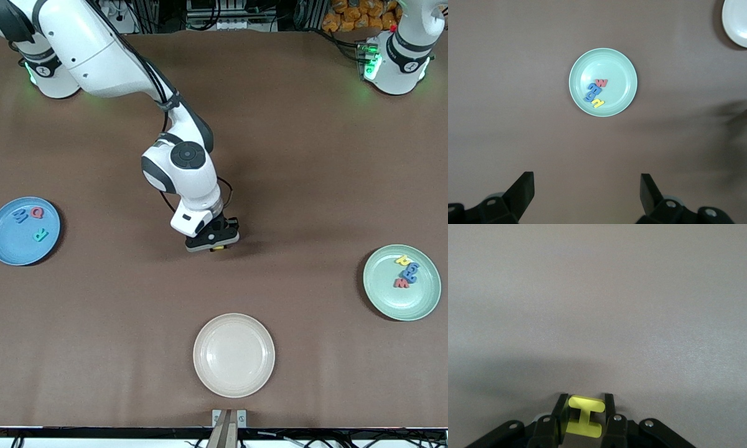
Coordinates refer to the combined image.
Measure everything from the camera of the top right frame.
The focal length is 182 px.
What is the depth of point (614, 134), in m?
0.580
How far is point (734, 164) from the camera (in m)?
0.589
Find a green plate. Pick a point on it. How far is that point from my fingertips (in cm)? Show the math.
Where the fingertips would meet: pixel (587, 182), depth ≈ 16.4 cm
Green plate: pixel (622, 66), depth ≈ 53.2 cm
Ahead = object depth - fingertip depth = 53.2 - 16.4 = 36.8 cm
Right of the fingertips ≈ 8.1 cm
Down from the fingertips ≈ -20.3 cm
Straight-line distance = sqrt(ahead^2 + right^2 + down^2) = sqrt(36.8^2 + 8.1^2 + (-20.3)^2) = 42.8 cm
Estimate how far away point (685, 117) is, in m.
0.565
